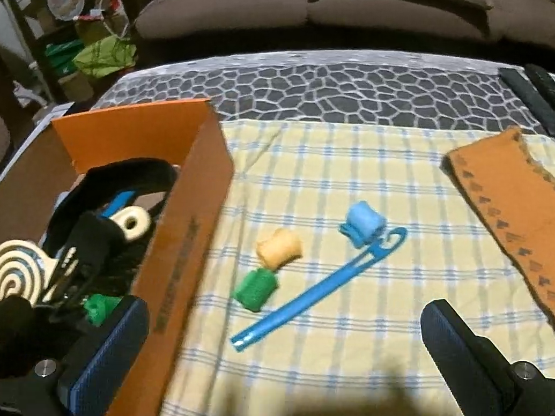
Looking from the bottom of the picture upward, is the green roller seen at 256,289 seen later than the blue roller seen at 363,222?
no
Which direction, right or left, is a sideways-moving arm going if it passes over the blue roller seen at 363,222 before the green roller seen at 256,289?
left
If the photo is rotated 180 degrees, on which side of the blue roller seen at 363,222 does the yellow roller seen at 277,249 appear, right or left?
right
